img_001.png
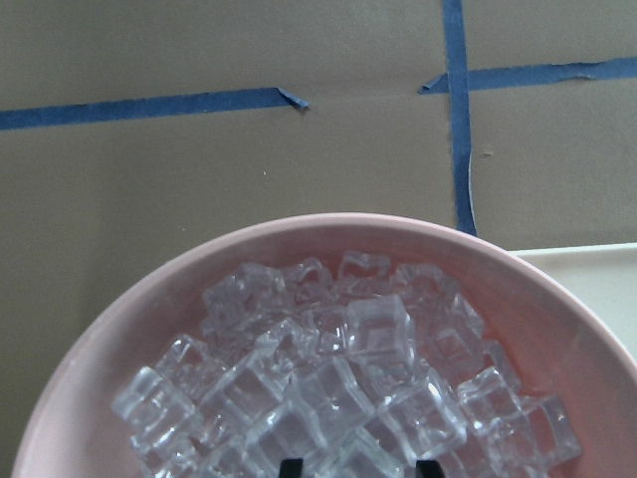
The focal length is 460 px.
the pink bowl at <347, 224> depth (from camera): 14 cm
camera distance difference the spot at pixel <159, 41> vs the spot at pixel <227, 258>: 9 cm
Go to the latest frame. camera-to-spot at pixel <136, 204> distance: 24 cm
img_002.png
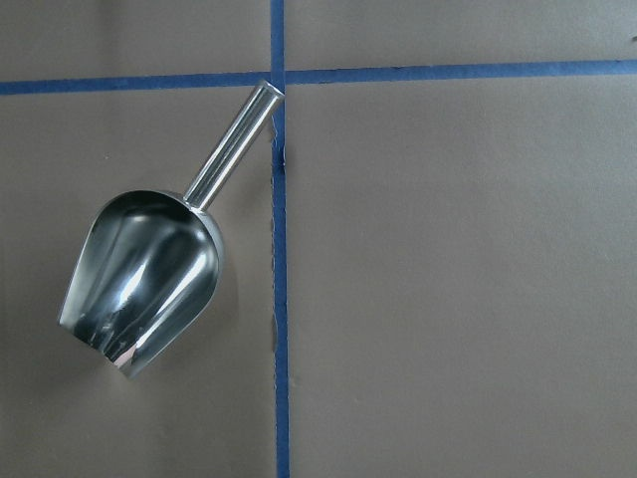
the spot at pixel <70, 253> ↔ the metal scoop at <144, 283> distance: 8 cm
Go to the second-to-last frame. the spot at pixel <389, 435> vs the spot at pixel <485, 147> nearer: The spot at pixel <389, 435>
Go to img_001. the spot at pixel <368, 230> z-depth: 14 cm
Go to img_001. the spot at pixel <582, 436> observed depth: 17 cm
